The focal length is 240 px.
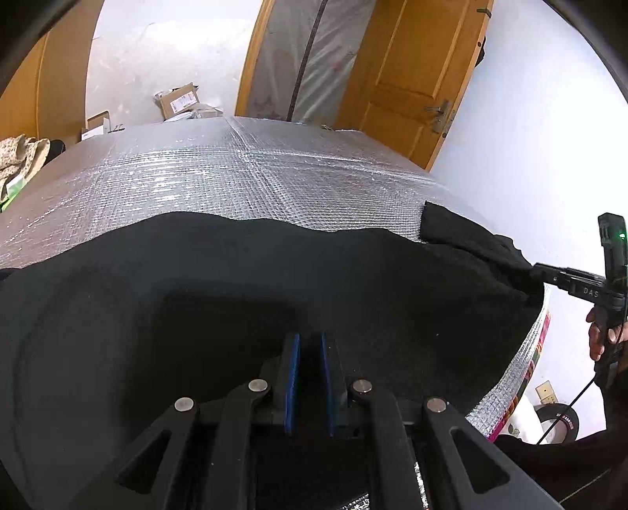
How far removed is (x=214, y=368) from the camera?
0.102 m

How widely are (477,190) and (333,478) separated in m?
1.287

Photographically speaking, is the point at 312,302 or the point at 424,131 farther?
the point at 424,131

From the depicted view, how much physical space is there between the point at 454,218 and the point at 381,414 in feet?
1.165

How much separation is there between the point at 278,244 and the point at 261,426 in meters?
0.126

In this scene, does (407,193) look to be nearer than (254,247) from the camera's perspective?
No

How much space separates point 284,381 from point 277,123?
611 millimetres

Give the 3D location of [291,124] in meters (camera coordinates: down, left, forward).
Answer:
(-0.388, 0.054, 0.535)

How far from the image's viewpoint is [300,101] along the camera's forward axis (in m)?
1.442

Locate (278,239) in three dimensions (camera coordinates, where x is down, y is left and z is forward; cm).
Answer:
(-2.5, 2.4, 17.1)

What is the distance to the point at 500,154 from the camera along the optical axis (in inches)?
30.00

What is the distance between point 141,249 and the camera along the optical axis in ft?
0.434

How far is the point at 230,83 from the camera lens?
977 mm

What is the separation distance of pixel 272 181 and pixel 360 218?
109mm

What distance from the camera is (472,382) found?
126 millimetres

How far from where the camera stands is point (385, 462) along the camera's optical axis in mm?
43

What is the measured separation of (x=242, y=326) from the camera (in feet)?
0.398

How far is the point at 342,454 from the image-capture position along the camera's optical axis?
8.7 cm

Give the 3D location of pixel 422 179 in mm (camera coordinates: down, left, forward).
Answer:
(-208, -243, 461)

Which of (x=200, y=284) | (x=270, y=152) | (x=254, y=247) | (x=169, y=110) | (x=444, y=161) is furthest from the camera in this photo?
(x=444, y=161)

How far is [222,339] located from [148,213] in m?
0.148

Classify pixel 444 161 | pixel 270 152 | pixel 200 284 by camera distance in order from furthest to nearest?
pixel 444 161 → pixel 270 152 → pixel 200 284

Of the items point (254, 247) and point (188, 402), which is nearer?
point (188, 402)
